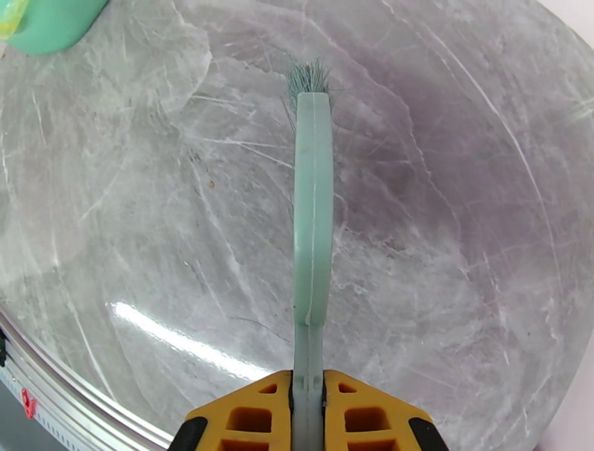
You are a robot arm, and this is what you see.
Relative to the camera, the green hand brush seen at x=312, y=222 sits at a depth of 7.4 cm.
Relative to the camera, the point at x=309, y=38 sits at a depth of 25.9 cm.
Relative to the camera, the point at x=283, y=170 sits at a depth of 25.4 cm.
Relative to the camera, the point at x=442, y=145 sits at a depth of 25.1 cm.
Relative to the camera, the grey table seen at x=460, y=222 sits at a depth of 24.8 cm.
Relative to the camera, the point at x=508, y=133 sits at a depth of 25.0 cm.
